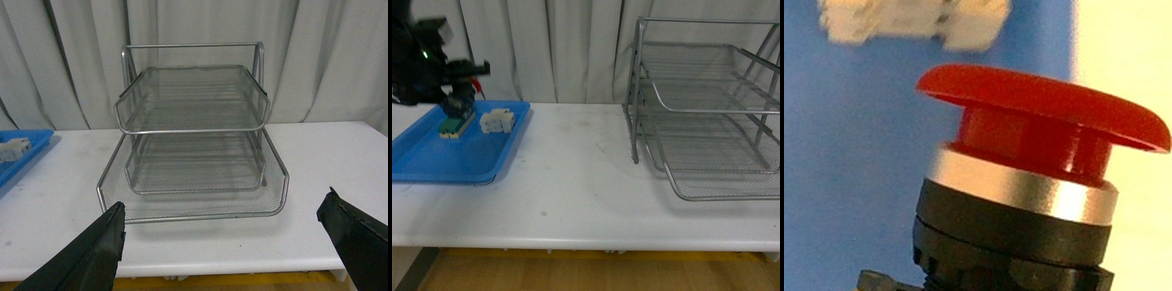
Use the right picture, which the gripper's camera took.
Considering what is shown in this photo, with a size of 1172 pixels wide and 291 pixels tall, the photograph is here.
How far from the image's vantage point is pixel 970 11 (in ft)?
0.812

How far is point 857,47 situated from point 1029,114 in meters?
0.197

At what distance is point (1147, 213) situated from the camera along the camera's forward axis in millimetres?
280

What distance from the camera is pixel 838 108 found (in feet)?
0.843

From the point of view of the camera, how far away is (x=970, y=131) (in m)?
0.091

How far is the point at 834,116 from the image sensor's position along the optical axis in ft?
0.839

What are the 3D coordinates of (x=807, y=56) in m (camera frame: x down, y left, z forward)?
(-0.040, 0.076, 0.260)

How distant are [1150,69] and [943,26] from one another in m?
0.106

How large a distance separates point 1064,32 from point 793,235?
0.141m

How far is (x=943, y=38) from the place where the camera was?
27.1 centimetres

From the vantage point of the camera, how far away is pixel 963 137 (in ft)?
0.301

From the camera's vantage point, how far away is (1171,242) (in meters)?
0.279

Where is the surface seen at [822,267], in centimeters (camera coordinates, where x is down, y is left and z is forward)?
(5.0, 6.3, 23.6)

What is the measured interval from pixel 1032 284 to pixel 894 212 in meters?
0.173

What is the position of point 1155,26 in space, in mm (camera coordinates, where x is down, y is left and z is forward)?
(-58, -85, 309)

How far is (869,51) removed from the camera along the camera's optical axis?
0.268 meters

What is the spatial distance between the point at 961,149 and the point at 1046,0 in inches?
7.25
